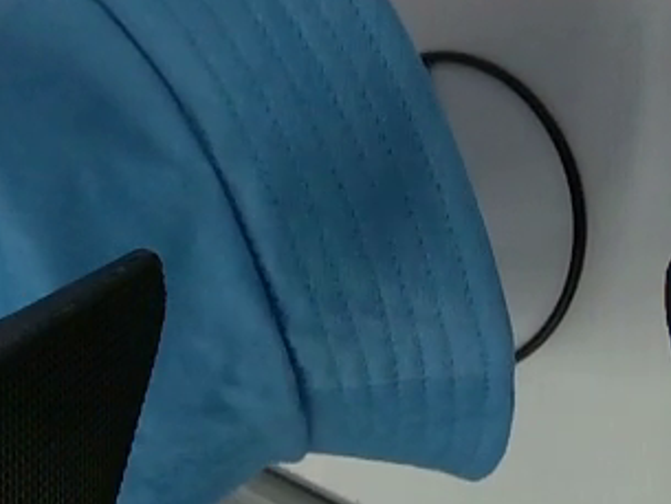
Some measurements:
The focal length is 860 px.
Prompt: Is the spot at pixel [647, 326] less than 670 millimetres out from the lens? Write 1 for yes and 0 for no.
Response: 1

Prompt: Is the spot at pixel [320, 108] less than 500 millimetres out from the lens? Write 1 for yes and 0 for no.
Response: 1

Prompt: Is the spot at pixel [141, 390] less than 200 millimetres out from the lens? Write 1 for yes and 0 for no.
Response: 1

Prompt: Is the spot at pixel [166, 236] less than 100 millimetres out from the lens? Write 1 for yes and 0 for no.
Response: 0

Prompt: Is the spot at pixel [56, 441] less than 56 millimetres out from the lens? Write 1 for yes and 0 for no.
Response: 0

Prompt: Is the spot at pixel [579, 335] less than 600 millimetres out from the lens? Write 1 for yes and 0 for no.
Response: 1

